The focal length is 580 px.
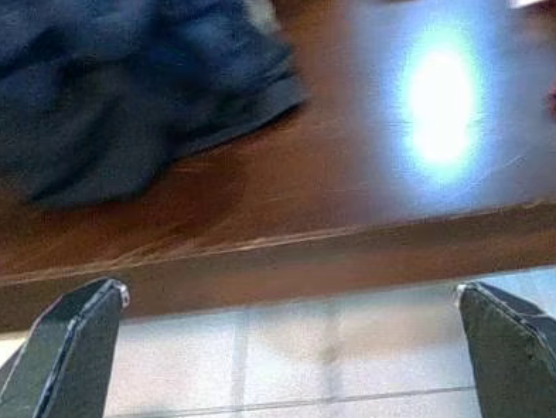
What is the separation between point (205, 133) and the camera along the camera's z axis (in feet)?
1.29

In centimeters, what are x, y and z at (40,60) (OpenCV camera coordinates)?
(-12.9, -8.1, 31.3)

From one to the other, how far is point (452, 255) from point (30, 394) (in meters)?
0.26

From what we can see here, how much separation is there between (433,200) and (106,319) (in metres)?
0.24

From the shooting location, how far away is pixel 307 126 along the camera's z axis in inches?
15.44

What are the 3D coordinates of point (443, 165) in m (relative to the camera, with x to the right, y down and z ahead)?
(0.093, -0.025, 0.332)

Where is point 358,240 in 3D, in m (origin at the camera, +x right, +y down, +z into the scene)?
(0.042, 0.016, 0.308)

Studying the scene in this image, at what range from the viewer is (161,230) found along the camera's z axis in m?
0.34

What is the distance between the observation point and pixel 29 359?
79 mm

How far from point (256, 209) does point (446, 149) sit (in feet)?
0.38

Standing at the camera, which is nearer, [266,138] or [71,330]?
[71,330]

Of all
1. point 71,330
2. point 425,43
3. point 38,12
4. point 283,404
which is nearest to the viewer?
point 71,330

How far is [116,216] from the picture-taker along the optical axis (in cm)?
35.7

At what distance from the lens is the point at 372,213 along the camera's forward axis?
0.31 metres

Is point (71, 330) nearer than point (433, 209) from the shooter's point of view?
Yes

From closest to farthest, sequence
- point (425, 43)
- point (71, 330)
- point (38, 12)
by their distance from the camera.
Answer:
1. point (71, 330)
2. point (38, 12)
3. point (425, 43)

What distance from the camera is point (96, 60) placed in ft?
1.03

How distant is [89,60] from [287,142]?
0.438 feet

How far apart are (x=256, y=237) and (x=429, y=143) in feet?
0.39

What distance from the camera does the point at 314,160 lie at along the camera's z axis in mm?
361

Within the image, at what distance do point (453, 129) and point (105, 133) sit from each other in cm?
21.0

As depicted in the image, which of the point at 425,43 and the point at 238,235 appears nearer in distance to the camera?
the point at 238,235

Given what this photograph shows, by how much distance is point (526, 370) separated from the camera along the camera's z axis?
88 mm
